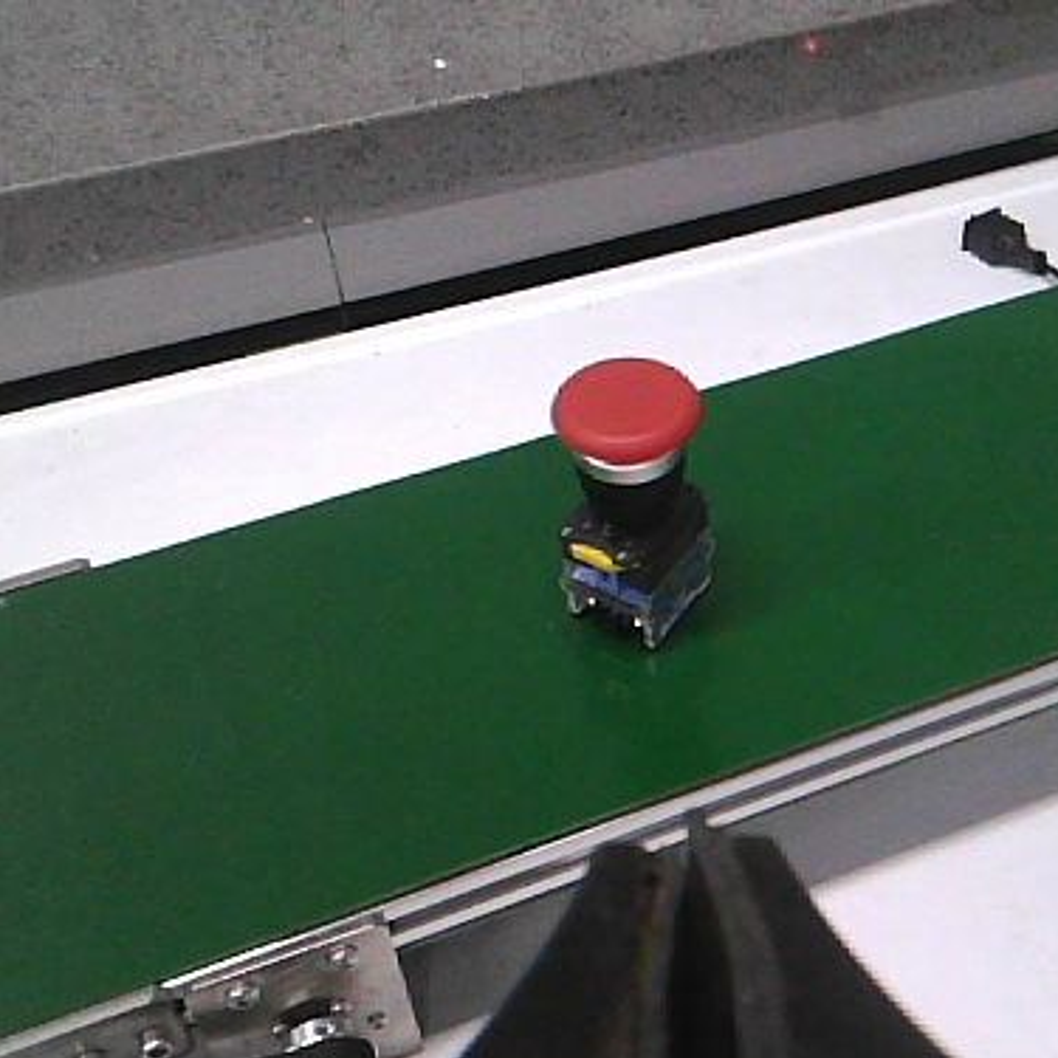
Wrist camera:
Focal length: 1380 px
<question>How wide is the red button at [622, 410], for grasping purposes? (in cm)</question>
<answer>Approximately 3.5 cm.</answer>
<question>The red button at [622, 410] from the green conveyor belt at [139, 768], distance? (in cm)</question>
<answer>It comes to 16.2 cm.</answer>
